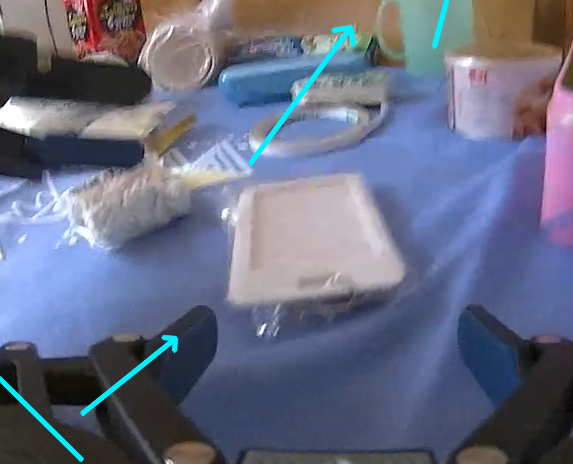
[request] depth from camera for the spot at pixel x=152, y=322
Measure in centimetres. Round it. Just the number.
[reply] 19
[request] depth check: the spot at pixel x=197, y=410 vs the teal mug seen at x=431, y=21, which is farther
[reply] teal mug seen at x=431, y=21
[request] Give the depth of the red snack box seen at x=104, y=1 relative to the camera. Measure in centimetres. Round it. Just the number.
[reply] 55
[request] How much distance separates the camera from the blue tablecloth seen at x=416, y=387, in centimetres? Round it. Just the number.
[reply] 14
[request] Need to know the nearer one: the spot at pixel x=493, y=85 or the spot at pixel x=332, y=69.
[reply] spot at pixel x=493, y=85
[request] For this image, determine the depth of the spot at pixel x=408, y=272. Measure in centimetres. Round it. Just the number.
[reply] 18
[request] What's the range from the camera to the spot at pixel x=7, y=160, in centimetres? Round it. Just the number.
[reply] 19
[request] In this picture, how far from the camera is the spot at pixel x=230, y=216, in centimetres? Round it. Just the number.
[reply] 26
